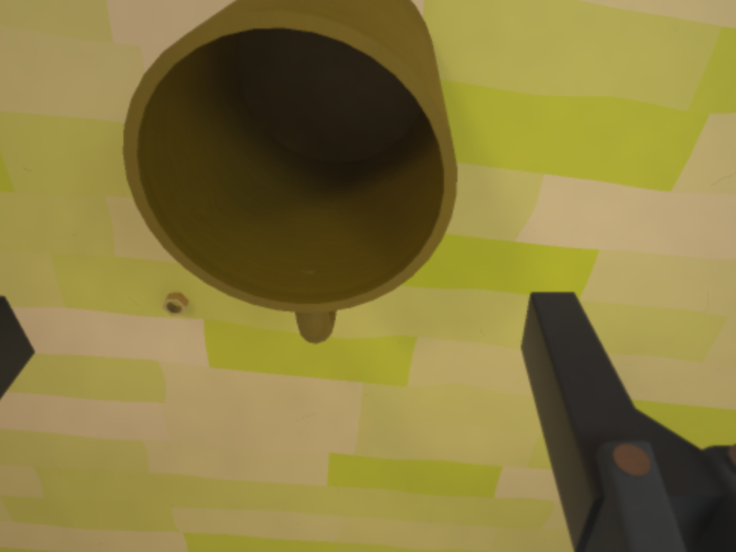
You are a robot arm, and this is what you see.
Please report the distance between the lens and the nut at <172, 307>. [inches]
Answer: 10.5 inches.
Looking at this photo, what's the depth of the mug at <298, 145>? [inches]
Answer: 8.3 inches.
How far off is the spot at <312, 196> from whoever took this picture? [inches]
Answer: 7.5 inches.
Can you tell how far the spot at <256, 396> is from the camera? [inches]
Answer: 12.0 inches.
